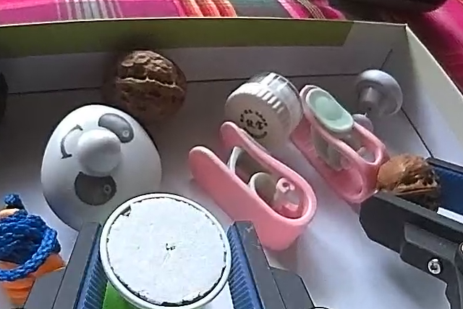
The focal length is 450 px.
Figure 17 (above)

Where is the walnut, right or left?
Left

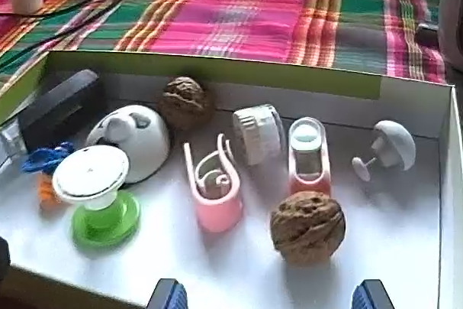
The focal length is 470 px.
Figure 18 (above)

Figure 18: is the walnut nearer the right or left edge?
Right

